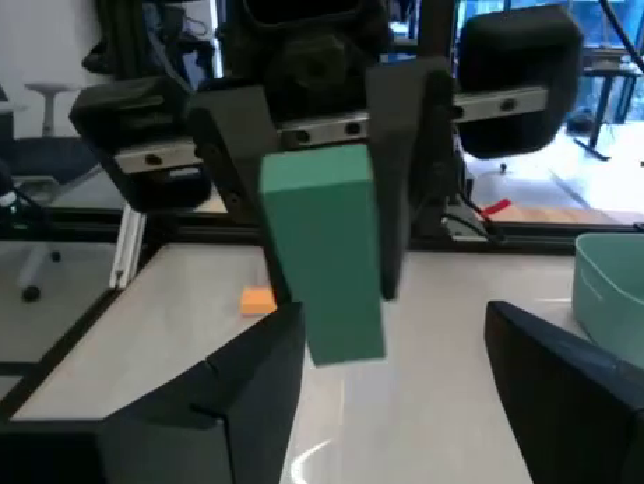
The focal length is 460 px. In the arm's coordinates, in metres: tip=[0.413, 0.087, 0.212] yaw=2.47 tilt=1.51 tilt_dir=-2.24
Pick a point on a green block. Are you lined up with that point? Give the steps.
Green block: at (317, 188)
Spot straight below the gripper: below the picture
Gap right in the picture ≈ -0.021 m
Gap up in the picture ≈ 0.007 m
Picture right, in the arm's axes = (cos(yaw), sin(yaw)) = (cos(2.47), sin(2.47)) = (-0.783, 0.622)
Picture up, in the arm's axes = (-sin(yaw), cos(yaw)) = (-0.622, -0.783)
Move = gap right × picture right + gap up × picture up = -0.021 × (-0.783, 0.622) + 0.007 × (-0.622, -0.783) = (0.012, -0.019) m
Target = tip + move = (0.413, 0.087) + (0.012, -0.019) = (0.425, 0.068) m
Length of the move = √(0.012² + (-0.019)²) = 0.022 m
Lined up (within 0.02 m)? 0.022 ≥ 0.02, so no
